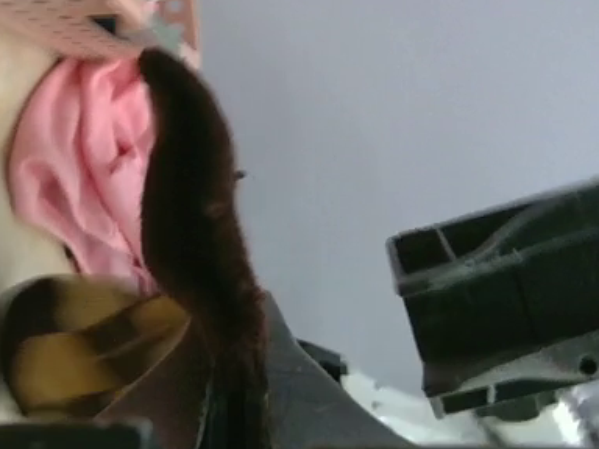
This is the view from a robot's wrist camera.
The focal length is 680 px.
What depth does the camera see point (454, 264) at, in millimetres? Close to 290 mm.
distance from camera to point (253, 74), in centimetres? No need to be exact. 75 cm, roughly.
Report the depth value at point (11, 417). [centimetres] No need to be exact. Estimated at 30 cm.
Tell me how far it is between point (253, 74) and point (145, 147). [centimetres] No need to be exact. Roughly 33 cm.
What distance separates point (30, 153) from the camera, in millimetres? It's roughly 323 mm from the lens.
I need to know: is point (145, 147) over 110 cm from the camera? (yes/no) No.
